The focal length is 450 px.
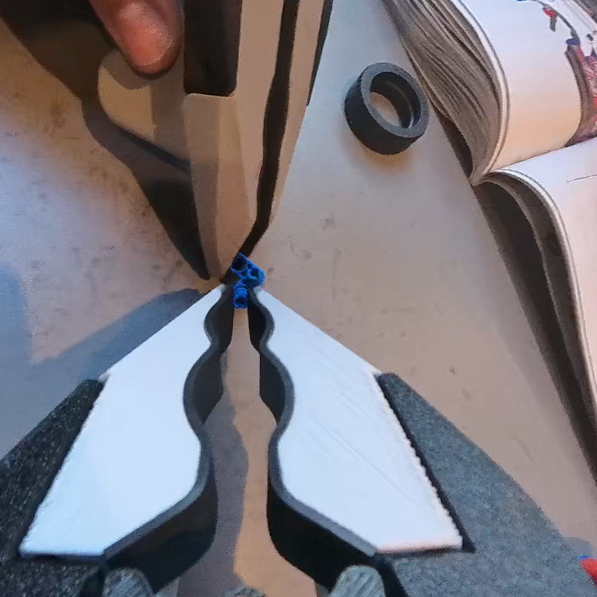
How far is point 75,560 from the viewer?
0.056m

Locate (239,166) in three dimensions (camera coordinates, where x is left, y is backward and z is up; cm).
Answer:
(1.9, -13.9, 3.9)

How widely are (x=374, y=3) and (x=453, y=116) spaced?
78mm

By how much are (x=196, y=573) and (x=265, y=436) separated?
0.173ft

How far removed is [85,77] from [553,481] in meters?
0.283

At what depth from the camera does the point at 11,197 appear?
149 millimetres

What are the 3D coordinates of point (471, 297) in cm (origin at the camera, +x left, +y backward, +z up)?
(-8.6, -24.5, -0.1)

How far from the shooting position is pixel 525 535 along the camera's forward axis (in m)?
0.068

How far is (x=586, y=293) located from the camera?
24.8cm

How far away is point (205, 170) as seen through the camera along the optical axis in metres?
0.138

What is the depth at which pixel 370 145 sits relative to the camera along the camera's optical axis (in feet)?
0.780

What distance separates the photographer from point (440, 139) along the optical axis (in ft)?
0.877

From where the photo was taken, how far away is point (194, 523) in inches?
2.58

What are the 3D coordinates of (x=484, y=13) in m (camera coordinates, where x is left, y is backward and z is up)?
(-0.090, -0.254, 0.142)

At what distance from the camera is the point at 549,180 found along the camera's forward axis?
9.94 inches

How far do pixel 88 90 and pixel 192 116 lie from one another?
0.076 m
